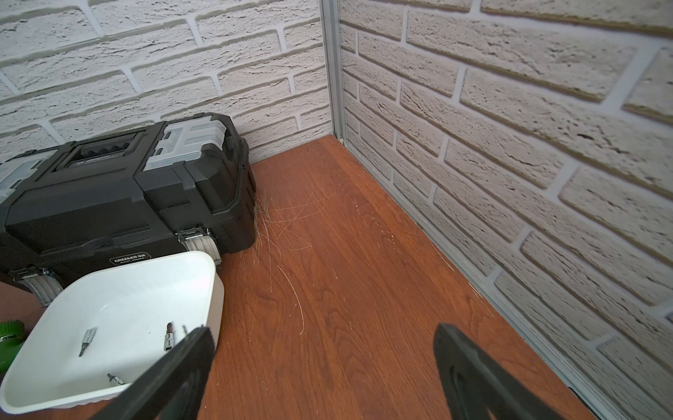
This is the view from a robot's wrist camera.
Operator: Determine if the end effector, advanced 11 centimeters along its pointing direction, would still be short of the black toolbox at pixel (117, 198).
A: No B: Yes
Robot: B
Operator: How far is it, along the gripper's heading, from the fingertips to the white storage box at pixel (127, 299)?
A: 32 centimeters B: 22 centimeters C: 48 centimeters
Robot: B
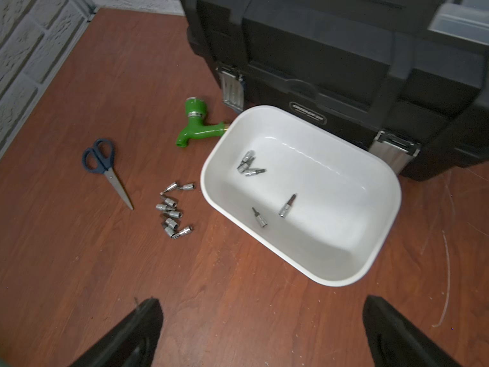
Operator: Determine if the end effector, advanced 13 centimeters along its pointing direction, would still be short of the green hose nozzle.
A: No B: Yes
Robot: B
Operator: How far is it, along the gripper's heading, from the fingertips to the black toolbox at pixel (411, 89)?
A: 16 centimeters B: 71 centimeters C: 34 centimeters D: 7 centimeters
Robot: A
